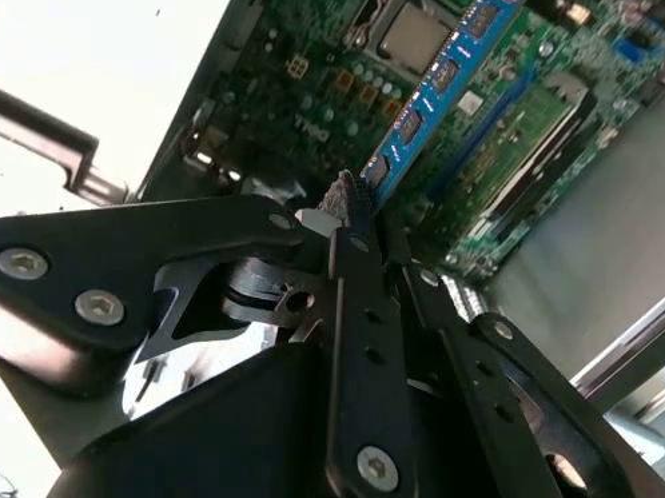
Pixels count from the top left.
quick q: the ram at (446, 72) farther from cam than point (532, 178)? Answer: no
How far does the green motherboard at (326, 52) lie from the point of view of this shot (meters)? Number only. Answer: 0.332
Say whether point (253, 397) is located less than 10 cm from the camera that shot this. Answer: yes
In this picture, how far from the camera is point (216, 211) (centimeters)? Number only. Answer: 10.9
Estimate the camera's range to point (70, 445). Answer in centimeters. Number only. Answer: 6.7
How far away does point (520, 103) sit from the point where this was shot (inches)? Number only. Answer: 13.0
